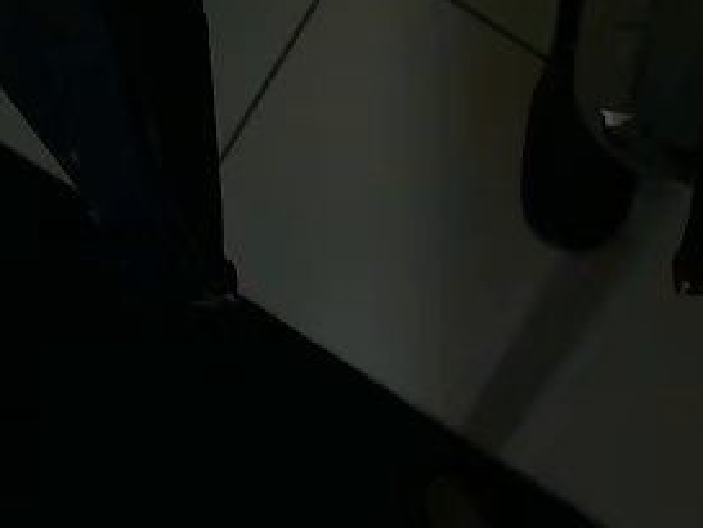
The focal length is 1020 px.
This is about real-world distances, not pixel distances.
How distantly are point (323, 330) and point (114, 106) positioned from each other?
0.600 m

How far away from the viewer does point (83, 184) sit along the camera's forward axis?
0.089 metres

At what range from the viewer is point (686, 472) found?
2.123 ft

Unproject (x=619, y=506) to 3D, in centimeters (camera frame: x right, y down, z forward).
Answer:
(17.5, 15.8, 65.3)

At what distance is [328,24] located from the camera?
67.5 centimetres

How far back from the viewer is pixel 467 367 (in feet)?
2.184

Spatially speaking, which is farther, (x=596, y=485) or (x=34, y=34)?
(x=596, y=485)

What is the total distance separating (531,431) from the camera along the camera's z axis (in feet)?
2.167

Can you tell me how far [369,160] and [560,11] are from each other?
14.8cm

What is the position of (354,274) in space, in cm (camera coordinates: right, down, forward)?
(0.2, 0.8, 67.5)

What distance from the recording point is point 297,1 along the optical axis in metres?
0.678

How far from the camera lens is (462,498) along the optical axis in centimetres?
64.8

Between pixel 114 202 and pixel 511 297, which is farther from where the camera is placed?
pixel 511 297

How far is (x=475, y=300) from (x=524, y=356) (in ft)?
0.159

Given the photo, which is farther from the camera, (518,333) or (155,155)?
(518,333)

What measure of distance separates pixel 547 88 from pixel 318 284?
0.190m

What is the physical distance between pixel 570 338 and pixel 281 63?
25.6 cm

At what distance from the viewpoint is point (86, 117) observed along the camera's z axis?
82 millimetres

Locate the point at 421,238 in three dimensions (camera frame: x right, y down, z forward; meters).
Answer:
(0.045, -0.016, 0.669)

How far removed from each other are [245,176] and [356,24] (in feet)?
0.390

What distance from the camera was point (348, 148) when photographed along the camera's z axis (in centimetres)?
67.5
